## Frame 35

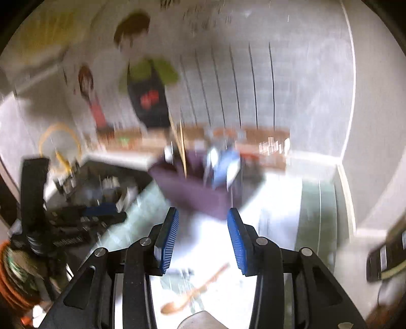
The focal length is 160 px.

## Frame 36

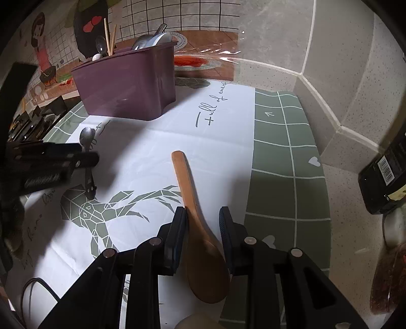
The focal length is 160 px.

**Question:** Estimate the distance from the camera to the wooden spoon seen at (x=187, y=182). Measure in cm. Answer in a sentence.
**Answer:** The distance between the lens and the wooden spoon seen at (x=187, y=182) is 14.4 centimetres.

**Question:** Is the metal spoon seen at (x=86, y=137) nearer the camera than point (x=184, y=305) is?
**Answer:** No

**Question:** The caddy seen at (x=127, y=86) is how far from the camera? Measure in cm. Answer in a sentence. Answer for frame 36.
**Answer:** Measured from the camera, the caddy seen at (x=127, y=86) is 16.8 centimetres away.

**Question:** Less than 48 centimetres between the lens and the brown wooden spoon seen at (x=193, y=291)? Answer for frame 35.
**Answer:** Yes

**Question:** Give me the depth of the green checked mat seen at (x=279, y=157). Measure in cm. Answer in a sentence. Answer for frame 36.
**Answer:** The depth of the green checked mat seen at (x=279, y=157) is 16.4 centimetres.

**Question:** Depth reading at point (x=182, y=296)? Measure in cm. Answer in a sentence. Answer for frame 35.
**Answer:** Measured from the camera, point (x=182, y=296) is 19.9 centimetres away.

